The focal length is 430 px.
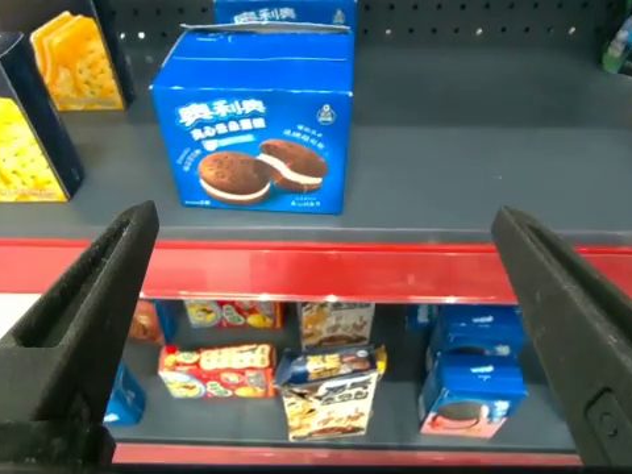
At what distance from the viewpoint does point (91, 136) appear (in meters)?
0.35

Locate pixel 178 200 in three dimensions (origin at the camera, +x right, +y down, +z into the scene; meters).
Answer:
(-0.095, -0.025, 0.294)

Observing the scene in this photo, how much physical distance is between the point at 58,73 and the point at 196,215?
195 mm

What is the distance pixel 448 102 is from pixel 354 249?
7.61 inches

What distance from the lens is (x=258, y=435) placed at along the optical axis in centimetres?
56.4

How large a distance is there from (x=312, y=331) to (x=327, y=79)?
441 mm

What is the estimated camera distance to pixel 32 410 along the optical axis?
63 millimetres

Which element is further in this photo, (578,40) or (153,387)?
(153,387)

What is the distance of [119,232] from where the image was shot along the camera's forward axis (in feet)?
0.34

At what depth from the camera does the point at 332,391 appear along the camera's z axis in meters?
0.48

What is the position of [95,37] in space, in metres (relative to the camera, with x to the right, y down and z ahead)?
(-0.176, -0.160, 0.336)

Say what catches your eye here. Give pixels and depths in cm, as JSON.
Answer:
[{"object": "shelf", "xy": [462, 158], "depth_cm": 33.4}, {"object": "blue sandwich-cookie box", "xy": [256, 121], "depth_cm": 24.2}]

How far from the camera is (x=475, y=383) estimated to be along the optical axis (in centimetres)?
50.1

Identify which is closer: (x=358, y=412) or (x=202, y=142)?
(x=202, y=142)

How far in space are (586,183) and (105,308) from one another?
33.1cm

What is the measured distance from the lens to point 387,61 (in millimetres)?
441

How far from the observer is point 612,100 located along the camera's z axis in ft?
1.28

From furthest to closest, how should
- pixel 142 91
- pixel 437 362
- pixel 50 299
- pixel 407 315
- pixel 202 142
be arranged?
pixel 407 315
pixel 437 362
pixel 142 91
pixel 202 142
pixel 50 299
